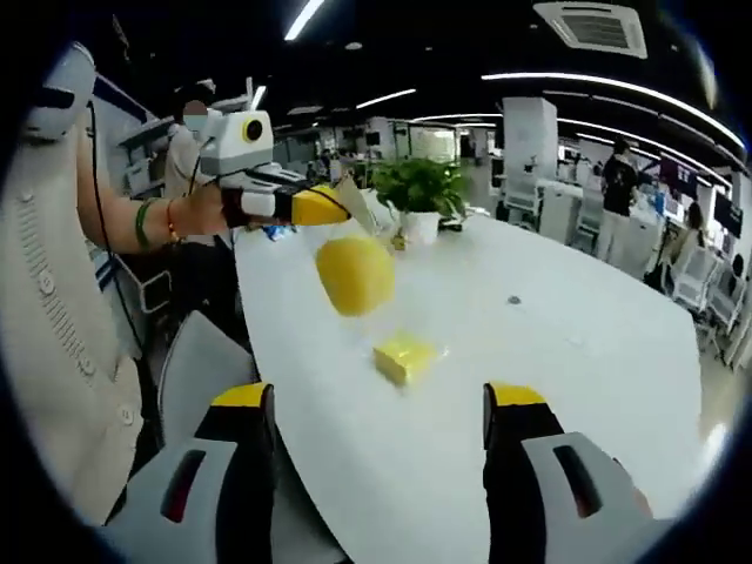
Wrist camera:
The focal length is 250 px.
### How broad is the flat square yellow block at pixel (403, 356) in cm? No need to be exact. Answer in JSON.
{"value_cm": 9}

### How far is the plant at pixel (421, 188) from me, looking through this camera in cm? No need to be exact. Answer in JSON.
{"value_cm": 78}

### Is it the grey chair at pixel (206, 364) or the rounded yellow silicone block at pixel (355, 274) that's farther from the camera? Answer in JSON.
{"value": "grey chair"}

